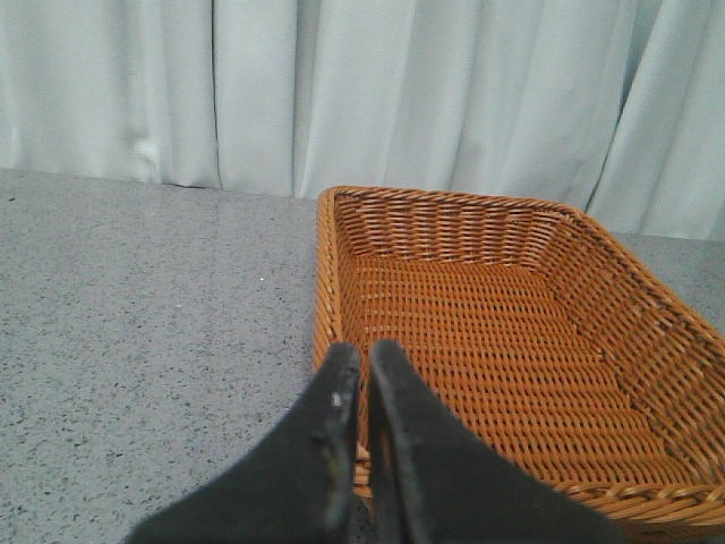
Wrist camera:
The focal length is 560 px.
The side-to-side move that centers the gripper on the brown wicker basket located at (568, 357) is 5.8 inches right.
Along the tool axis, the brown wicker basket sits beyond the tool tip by 9.5 inches.
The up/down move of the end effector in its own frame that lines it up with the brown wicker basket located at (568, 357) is 5.4 inches down.
